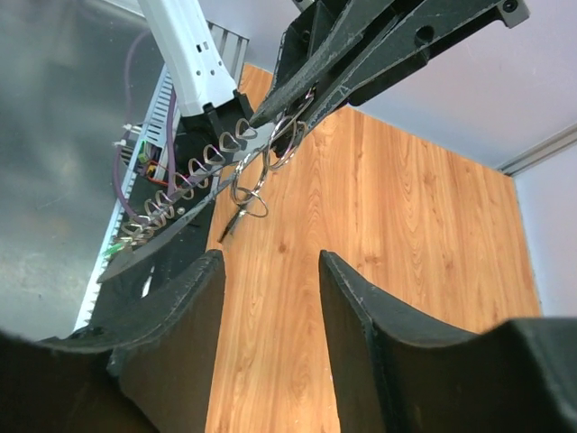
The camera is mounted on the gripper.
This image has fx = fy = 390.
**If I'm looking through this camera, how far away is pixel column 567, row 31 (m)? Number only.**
0.671

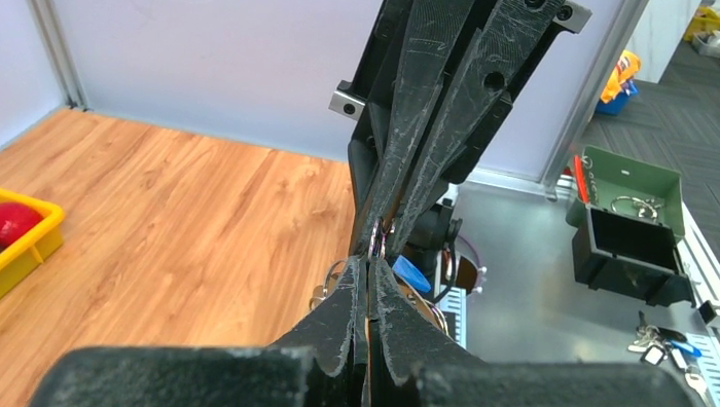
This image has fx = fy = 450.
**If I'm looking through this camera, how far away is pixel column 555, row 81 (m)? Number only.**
0.773

